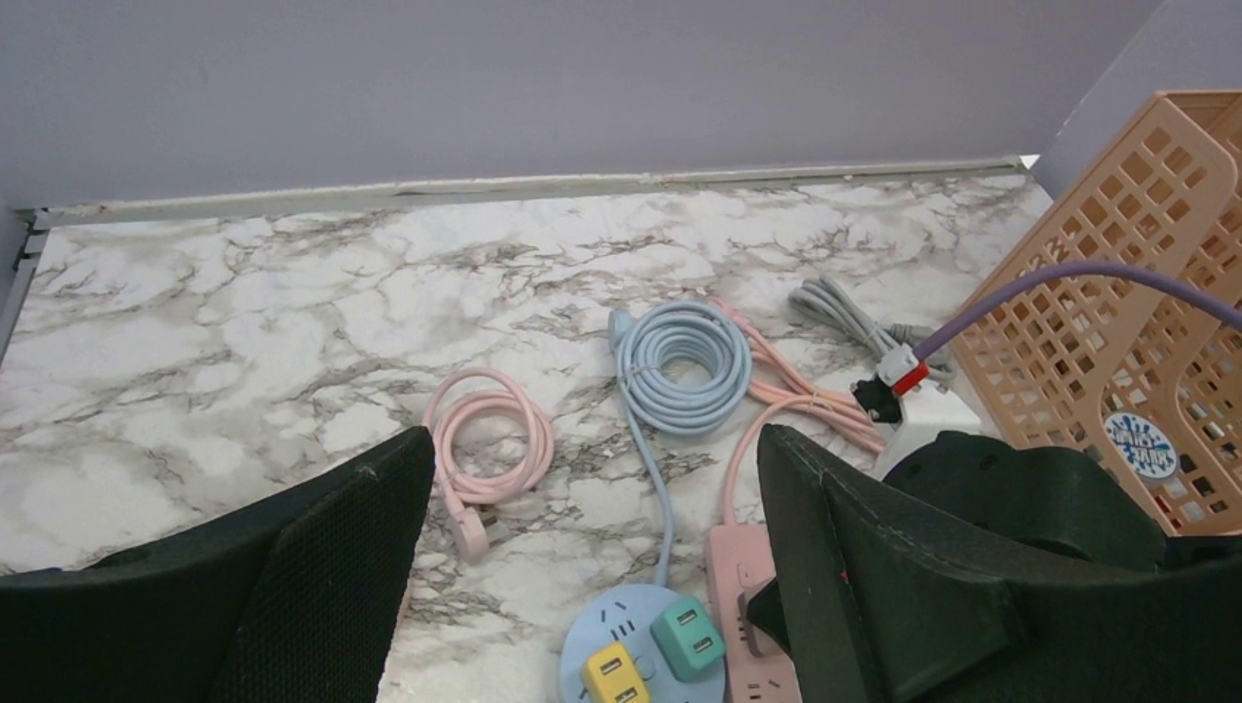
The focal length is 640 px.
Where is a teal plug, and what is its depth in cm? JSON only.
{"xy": [683, 630], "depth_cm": 38.3}
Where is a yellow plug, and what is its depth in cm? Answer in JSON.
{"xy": [610, 672], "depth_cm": 36.5}
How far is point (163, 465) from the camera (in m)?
0.469
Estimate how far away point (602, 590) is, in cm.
46.2
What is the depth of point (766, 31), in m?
0.630
